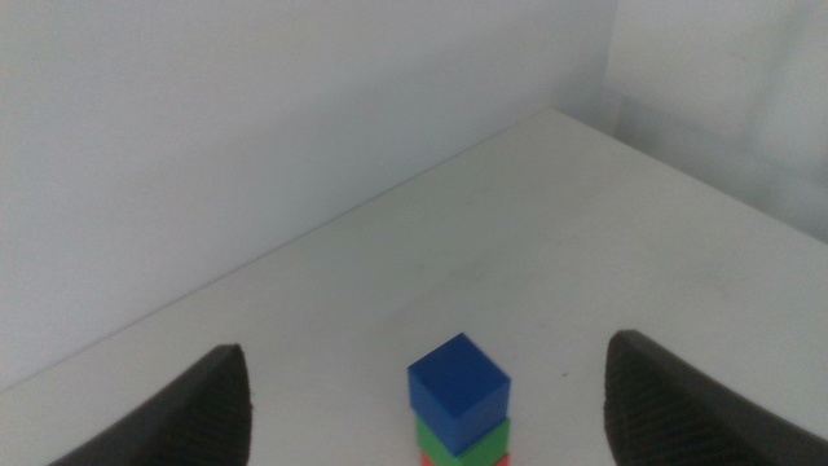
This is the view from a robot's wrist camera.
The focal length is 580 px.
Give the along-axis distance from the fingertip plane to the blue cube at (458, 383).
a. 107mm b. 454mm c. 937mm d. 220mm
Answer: d.
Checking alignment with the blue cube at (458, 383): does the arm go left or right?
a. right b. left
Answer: a.
